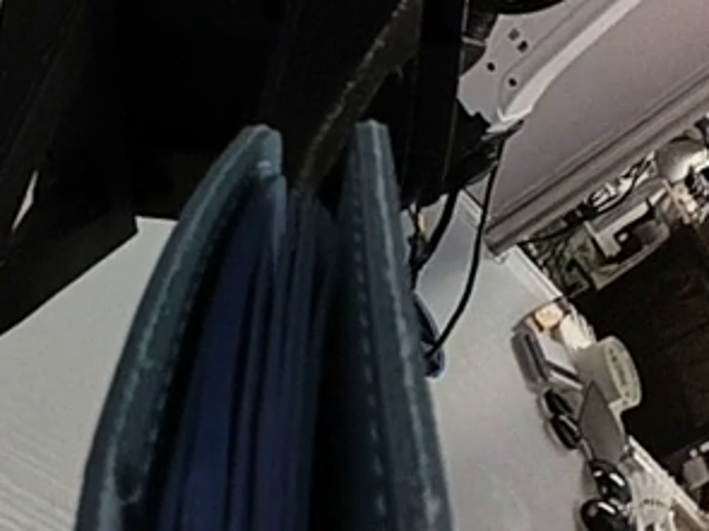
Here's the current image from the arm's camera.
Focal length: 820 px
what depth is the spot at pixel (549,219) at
900mm
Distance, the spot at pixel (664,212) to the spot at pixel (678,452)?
1544mm
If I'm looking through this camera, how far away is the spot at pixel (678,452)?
1824mm
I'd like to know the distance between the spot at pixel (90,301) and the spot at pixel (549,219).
624mm
